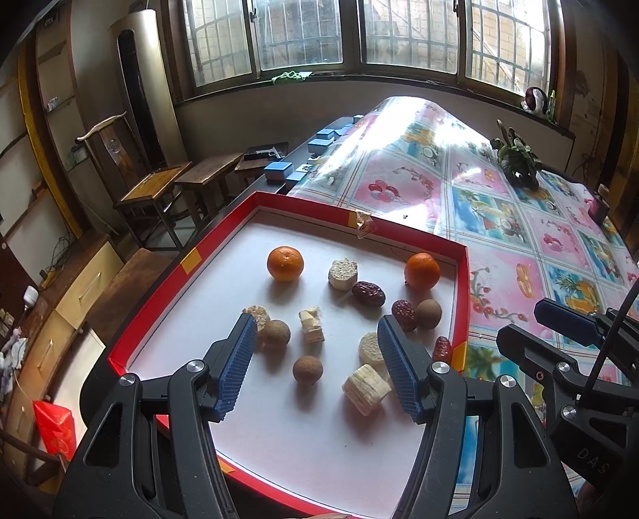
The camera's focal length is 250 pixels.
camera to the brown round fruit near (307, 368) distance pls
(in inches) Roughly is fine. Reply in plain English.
Its depth is about 6 inches.
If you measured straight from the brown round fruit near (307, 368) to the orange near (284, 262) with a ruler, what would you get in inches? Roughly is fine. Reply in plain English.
4 inches or so.
